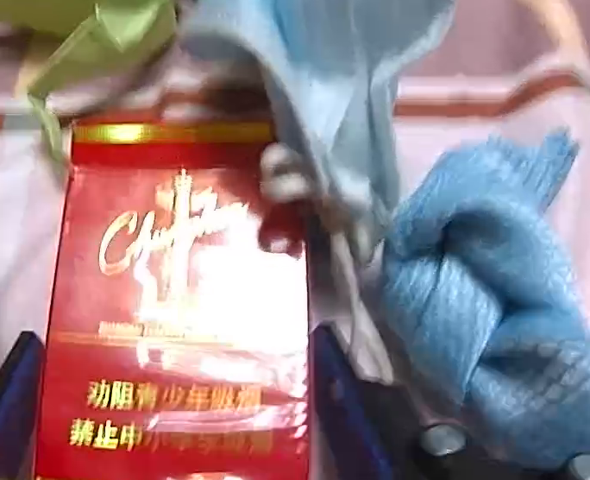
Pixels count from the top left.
Going by depth from the camera, is the surface at (498, 1) the nearer one relative to the pale blue face mask at (341, 34)? Write 1 for yes and 0 for no. -> 0
Depth to the red cigarette pack at (177, 318), please. Report lengths in millimeters. A rough figure will do. Spell it out. -> one hundred eight millimetres
Compare the depth of the surface at (550, 15) and the knotted blue cloth at (530, 301); which is closer to the camera? -> the knotted blue cloth at (530, 301)
How far does the surface at (339, 410) lie from the point of view of this shot? Report lengths in millimeters. A rough figure will do. Spell it out. -> ninety-eight millimetres
